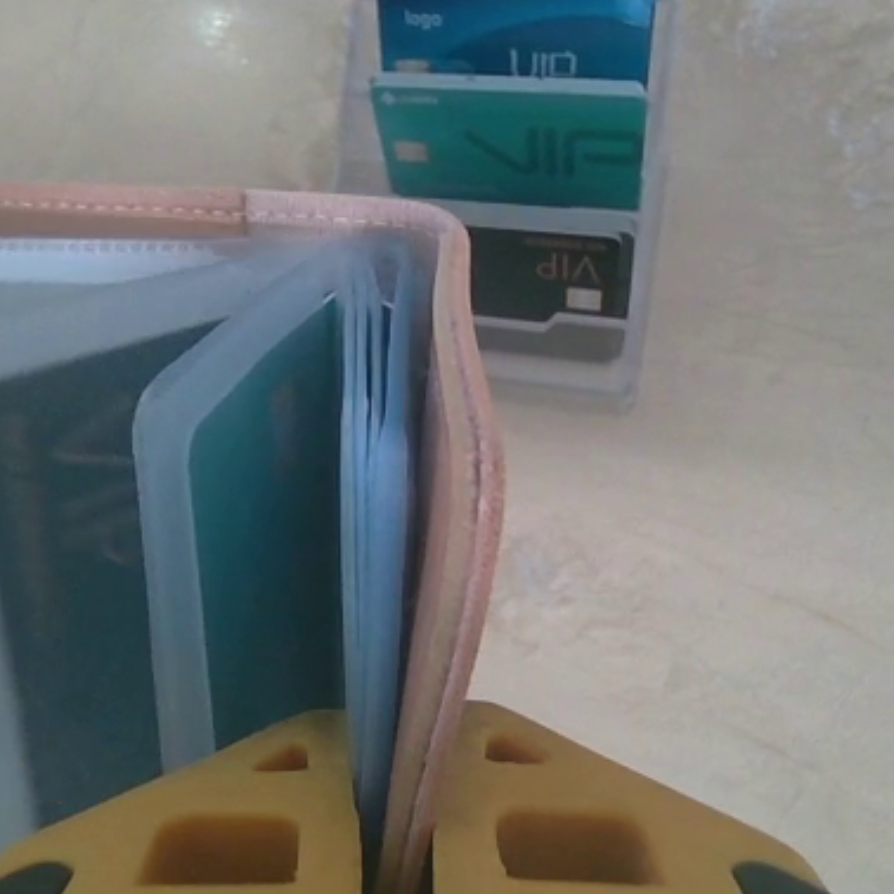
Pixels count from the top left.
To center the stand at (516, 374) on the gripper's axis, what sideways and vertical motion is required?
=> right 39 mm, down 63 mm
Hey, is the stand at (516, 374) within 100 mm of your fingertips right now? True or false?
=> false
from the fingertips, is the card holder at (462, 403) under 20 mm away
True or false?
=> false
